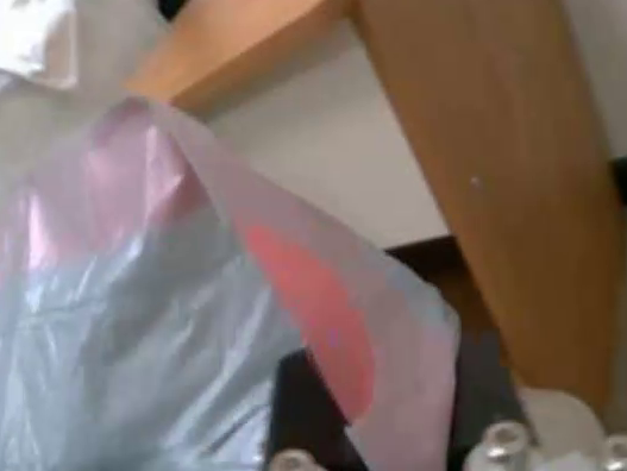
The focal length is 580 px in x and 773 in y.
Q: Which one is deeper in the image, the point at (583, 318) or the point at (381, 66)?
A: The point at (583, 318) is more distant.
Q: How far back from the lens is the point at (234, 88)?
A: I'd say 0.42 m.
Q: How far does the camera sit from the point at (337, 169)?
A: I'd estimate 0.44 m.
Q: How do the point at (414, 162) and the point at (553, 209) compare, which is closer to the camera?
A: The point at (414, 162) is the nearer one.
